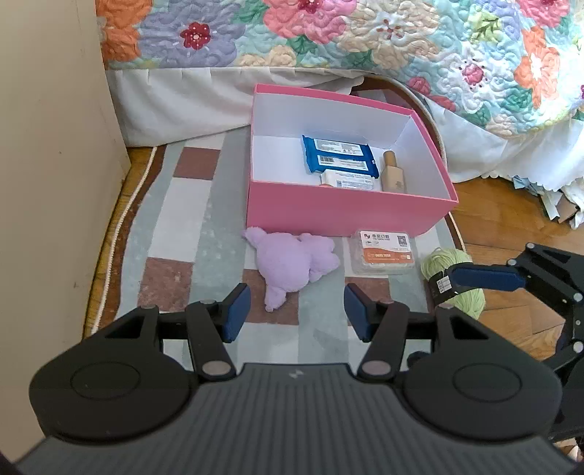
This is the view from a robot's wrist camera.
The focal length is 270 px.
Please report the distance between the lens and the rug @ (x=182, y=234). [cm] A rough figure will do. 34 cm
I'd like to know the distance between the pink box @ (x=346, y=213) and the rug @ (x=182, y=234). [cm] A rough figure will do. 21 cm
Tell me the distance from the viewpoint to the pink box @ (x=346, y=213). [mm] 329 mm
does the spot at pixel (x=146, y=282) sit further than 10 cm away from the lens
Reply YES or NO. YES
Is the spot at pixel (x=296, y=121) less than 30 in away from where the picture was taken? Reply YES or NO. YES
